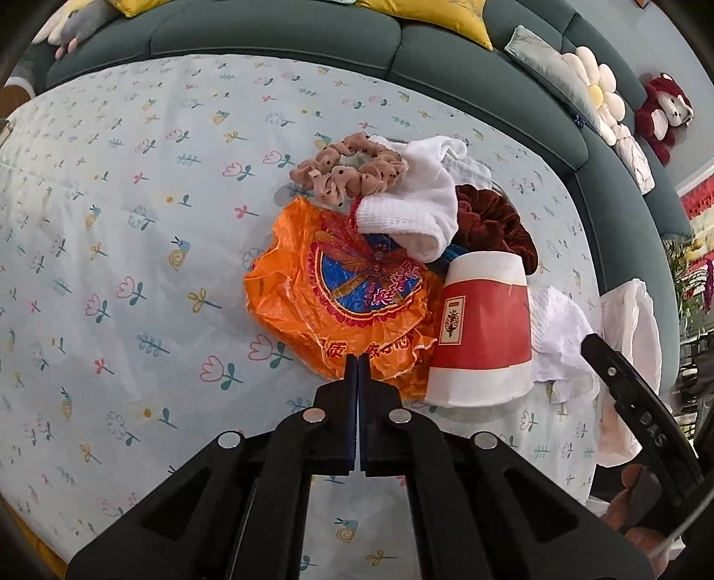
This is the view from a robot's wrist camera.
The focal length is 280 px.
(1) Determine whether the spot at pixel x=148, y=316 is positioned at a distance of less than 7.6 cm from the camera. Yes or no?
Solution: no
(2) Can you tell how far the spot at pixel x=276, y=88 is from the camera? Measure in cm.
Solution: 20.7 cm
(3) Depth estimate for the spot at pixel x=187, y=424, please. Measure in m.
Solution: 0.114 m
